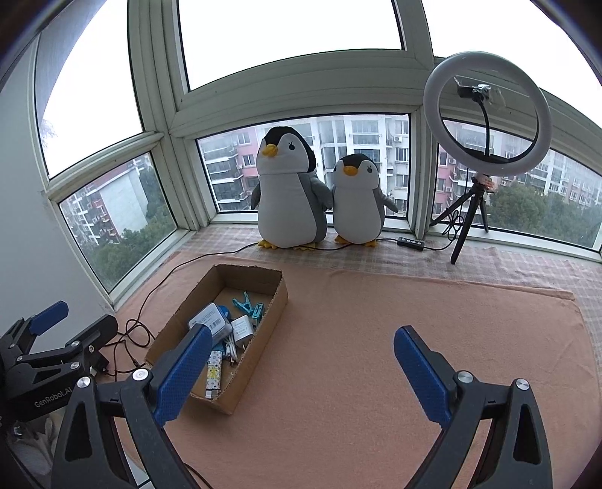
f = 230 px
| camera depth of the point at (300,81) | 16 in. |
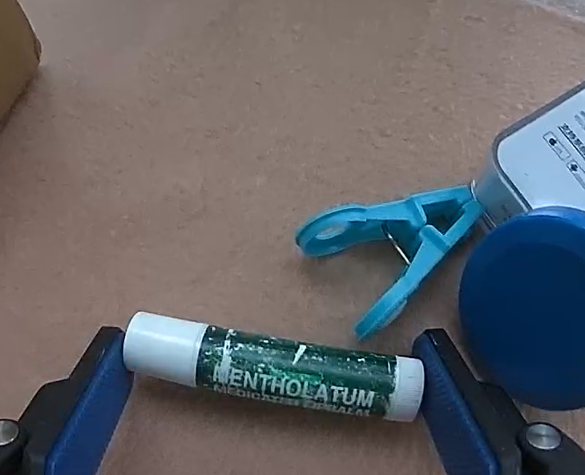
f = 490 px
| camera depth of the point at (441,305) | 5 in. |
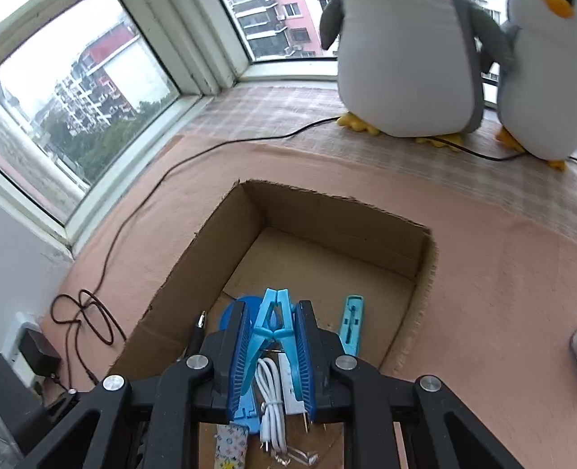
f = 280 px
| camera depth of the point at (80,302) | 11 in. |
